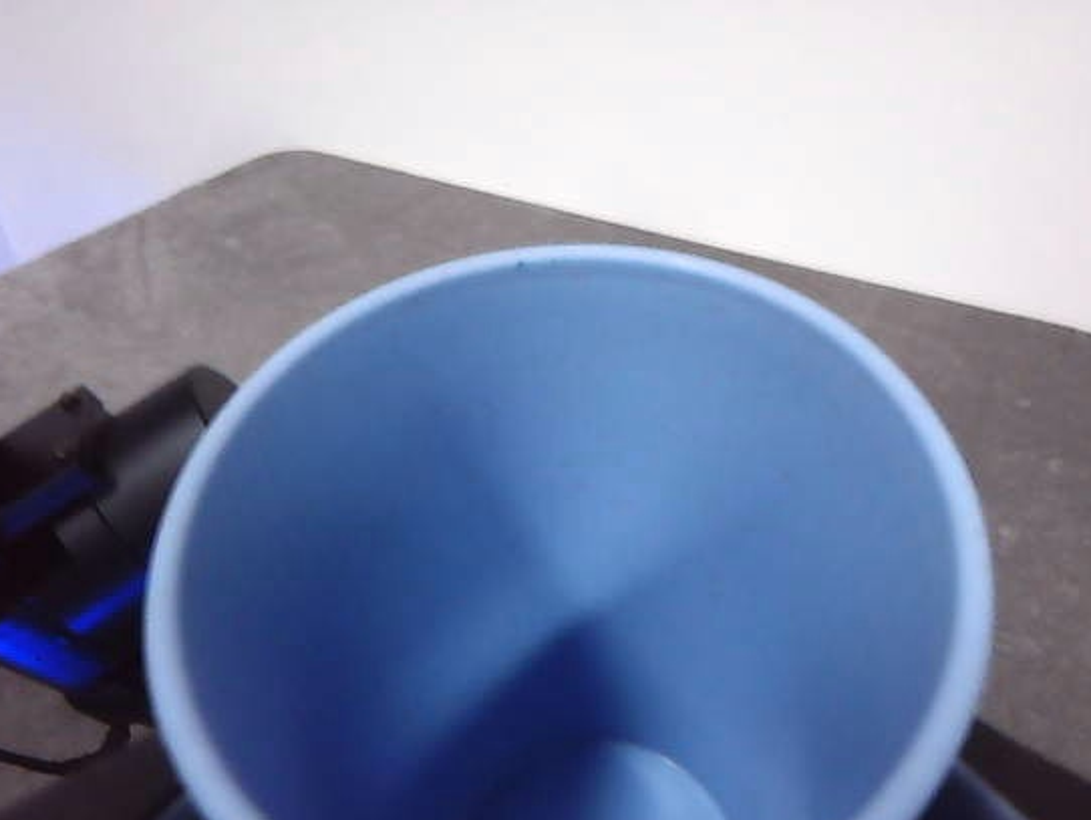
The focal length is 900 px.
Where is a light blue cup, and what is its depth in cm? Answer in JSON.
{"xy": [564, 603], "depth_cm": 14.2}
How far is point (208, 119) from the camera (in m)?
1.088
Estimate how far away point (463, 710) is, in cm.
14.1
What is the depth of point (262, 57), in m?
0.993
